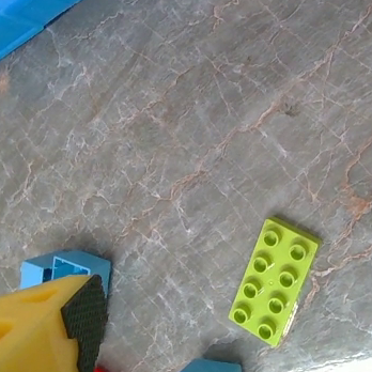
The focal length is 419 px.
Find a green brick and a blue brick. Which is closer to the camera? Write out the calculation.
Green brick: pixel (275, 281), depth ≈ 22.5 cm
Blue brick: pixel (64, 265), depth ≈ 26.8 cm
Comparison: 22.5 < 26.8
Answer: green brick
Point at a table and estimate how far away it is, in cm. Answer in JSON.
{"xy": [352, 43], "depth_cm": 22.0}
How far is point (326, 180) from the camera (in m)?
0.225
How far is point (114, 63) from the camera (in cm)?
28.3
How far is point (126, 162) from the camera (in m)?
0.278
